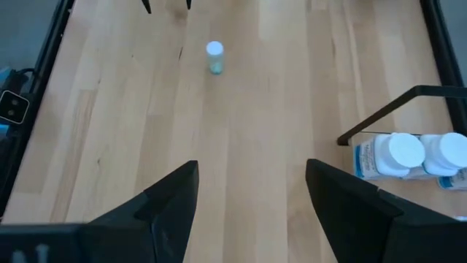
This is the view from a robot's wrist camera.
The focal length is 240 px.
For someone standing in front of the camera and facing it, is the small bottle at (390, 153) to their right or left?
left
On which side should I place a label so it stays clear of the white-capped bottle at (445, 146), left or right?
left
